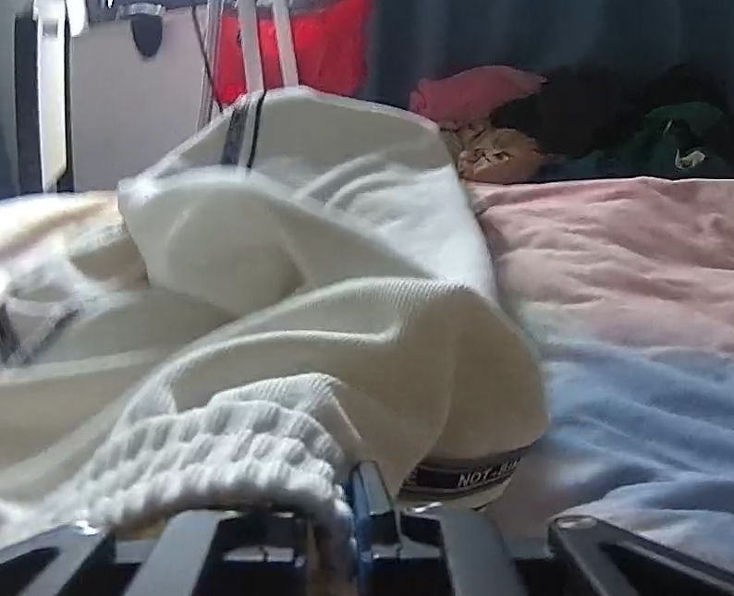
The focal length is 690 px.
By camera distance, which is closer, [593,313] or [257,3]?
[593,313]

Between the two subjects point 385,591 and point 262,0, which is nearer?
point 385,591

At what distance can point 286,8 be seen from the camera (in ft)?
3.842

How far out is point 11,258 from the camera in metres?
0.558

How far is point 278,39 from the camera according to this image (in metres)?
1.164

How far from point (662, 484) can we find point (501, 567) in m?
0.227

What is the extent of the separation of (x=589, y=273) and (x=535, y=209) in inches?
4.30

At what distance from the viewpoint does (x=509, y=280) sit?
18.35 inches

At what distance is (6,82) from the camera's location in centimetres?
177.6

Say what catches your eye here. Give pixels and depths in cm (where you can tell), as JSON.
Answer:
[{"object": "metal stand", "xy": [245, 10], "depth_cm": 105.3}, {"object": "ribbed waistband", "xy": [217, 453]}]

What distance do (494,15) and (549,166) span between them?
1.581ft

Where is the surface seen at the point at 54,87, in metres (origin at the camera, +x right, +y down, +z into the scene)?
(-0.577, -0.400, 1.147)

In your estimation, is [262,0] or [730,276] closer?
[730,276]

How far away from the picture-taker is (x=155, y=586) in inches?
2.75

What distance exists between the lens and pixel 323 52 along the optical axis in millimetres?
1180

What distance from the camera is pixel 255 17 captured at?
3.507 ft

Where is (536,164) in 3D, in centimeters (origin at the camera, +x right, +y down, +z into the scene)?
(29.4, -23.0, 114.9)

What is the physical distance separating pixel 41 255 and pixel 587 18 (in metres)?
1.256
